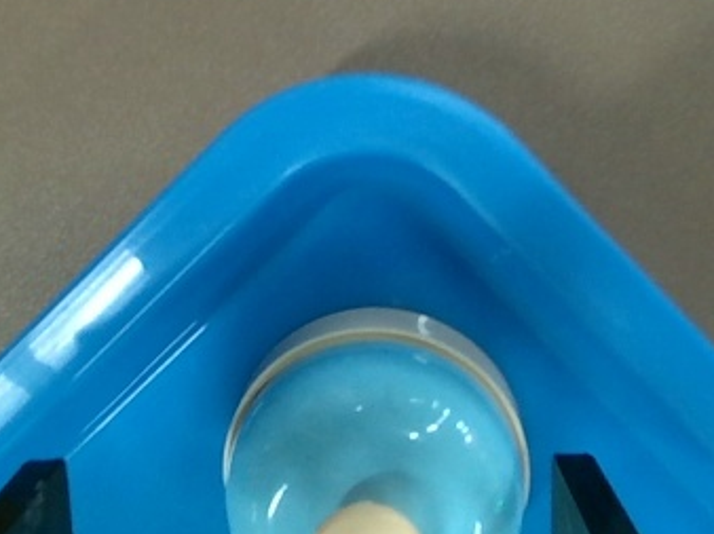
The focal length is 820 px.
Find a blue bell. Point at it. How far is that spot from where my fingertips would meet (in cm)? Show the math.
Where the fingertips would meet: at (310, 471), depth ≈ 16.4 cm
Blue bell: at (379, 475), depth ≈ 14.5 cm
Forward = object depth - fingertip depth = 14.5 - 16.4 = -1.9 cm
Right of the fingertips ≈ 1.4 cm
Down from the fingertips ≈ -0.6 cm
Distance = sqrt(forward^2 + right^2 + down^2) = sqrt((-1.9)^2 + 1.4^2 + (-0.6)^2) = 2.4 cm
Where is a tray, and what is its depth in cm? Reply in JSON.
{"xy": [138, 277], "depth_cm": 14.6}
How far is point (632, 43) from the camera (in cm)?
16.9
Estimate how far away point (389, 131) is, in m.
0.141
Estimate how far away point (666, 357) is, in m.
0.146
